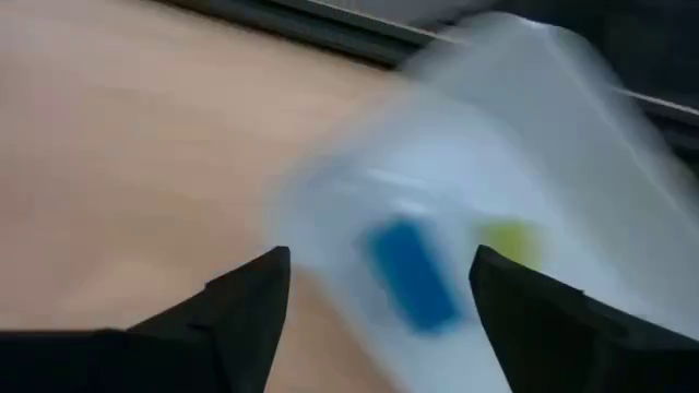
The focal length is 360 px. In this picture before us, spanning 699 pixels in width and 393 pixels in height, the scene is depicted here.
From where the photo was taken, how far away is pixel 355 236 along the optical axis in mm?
219

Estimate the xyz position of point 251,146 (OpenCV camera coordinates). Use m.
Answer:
(-0.062, -0.032, 0.224)

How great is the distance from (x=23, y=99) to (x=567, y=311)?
0.320m

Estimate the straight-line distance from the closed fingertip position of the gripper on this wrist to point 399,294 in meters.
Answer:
0.117

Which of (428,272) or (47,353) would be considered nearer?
(47,353)

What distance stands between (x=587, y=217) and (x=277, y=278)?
0.192 metres

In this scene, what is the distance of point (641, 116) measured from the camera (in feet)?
0.655

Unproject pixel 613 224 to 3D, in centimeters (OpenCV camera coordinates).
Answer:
(14.1, 1.4, 18.7)

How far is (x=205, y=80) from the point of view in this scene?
8.88 inches

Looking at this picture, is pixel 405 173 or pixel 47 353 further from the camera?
pixel 405 173

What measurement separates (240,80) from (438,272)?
17.2 centimetres

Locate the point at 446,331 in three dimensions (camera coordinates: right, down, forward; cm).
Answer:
(5.9, 8.2, 21.6)

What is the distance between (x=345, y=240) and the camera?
220 mm

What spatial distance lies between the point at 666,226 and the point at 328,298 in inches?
6.93

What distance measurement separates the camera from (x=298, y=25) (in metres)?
0.216

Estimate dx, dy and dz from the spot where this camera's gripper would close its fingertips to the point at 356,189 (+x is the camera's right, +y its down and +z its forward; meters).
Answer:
(-0.007, -0.024, 0.110)

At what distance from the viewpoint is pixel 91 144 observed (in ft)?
0.757

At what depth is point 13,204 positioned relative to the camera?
23.4 cm

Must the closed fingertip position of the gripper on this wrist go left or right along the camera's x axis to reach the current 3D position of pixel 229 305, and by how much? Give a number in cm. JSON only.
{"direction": "left", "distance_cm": 3.3}

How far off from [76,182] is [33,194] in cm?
3.2

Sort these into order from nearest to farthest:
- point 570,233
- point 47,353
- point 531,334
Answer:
1. point 47,353
2. point 531,334
3. point 570,233

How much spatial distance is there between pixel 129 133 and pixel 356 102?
14.9 cm

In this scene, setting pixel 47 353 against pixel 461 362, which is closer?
pixel 47 353

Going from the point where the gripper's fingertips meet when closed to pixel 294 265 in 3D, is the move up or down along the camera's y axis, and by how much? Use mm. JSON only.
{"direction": "down", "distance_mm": 24}

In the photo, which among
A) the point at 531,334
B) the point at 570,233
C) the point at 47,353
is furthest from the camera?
the point at 570,233

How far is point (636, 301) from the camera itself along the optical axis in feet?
0.659

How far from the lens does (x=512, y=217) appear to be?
213 millimetres
